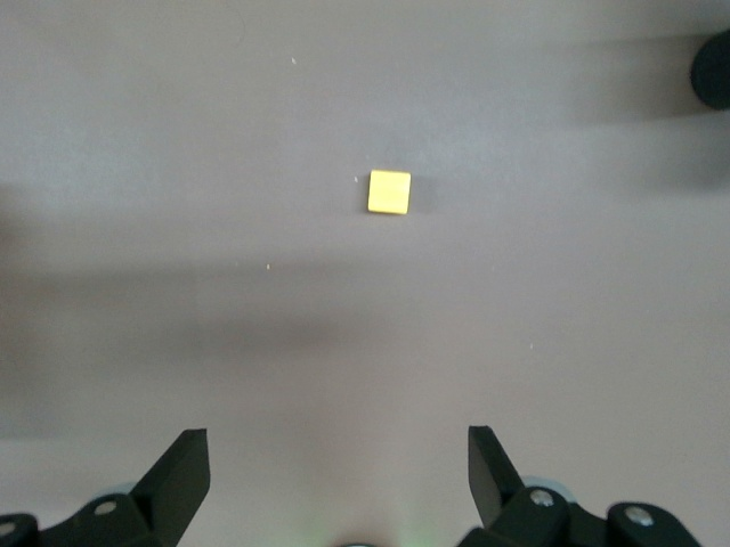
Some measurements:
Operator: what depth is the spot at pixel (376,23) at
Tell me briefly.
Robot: I'd estimate 0.565 meters.
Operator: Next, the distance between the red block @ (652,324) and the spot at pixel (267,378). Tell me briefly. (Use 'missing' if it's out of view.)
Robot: missing
